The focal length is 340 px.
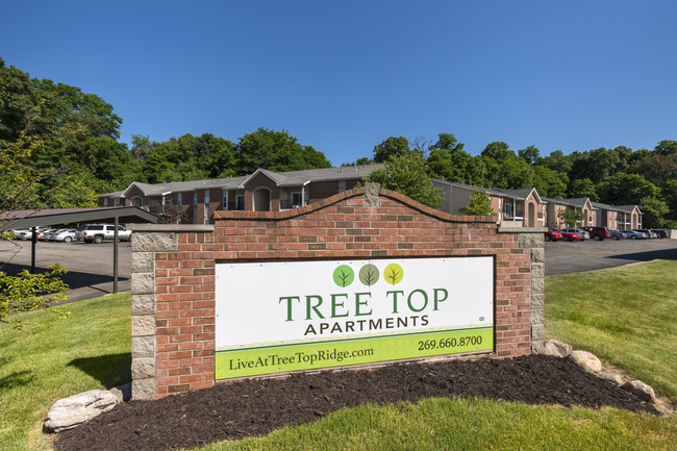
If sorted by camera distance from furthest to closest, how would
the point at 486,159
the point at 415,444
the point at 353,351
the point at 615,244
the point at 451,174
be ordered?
the point at 486,159, the point at 451,174, the point at 615,244, the point at 353,351, the point at 415,444

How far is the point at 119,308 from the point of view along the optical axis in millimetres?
8352

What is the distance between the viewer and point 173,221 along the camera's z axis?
1448 inches

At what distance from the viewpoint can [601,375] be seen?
468 cm

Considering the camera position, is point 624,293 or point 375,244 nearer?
point 375,244

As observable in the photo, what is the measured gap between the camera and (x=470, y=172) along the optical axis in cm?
6131

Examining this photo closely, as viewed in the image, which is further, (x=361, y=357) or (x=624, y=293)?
(x=624, y=293)

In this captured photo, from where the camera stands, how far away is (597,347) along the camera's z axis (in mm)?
6156

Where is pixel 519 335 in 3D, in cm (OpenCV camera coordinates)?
(259, 159, 488)

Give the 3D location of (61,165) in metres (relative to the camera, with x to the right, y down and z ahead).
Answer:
(-4.41, -0.96, 5.41)

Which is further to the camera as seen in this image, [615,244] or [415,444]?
[615,244]

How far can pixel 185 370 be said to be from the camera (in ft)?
12.4

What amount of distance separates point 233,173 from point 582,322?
6004 cm

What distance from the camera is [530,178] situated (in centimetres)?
7131

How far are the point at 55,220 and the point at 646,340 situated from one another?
14589mm

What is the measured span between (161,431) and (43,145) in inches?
158

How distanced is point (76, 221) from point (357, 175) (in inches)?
1038

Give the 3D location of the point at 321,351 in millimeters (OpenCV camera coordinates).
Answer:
(-211, 1546, 4164)

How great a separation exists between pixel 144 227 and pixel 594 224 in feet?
255

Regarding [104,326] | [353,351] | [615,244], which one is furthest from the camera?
[615,244]

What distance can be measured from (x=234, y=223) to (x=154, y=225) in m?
0.84

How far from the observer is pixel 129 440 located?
300 centimetres

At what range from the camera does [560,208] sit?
182 ft
